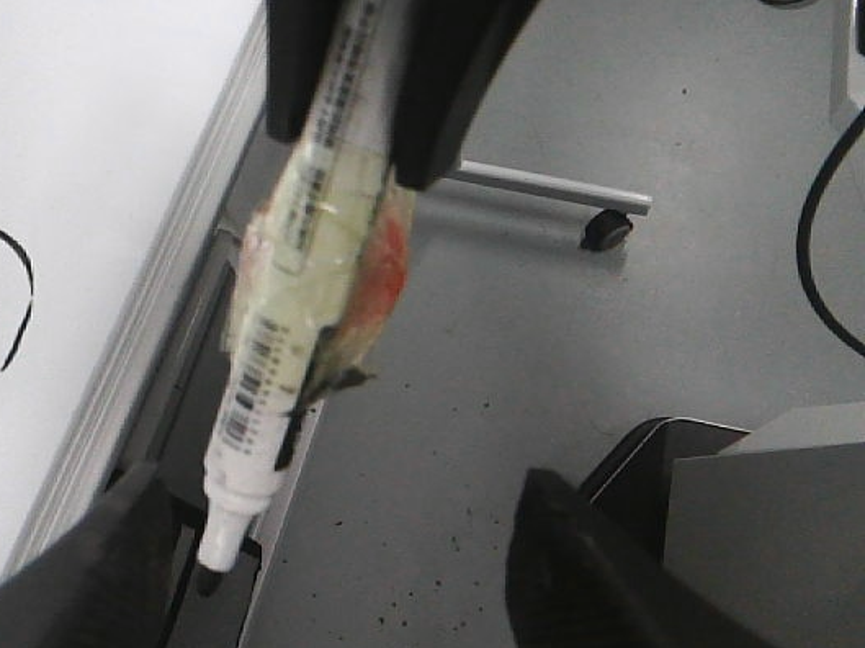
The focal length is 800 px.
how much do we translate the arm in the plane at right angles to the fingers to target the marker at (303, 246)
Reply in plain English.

I'd say 5 millimeters left and 35 millimeters up.

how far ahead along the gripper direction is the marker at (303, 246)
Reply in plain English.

The marker at (303, 246): 21 millimeters.

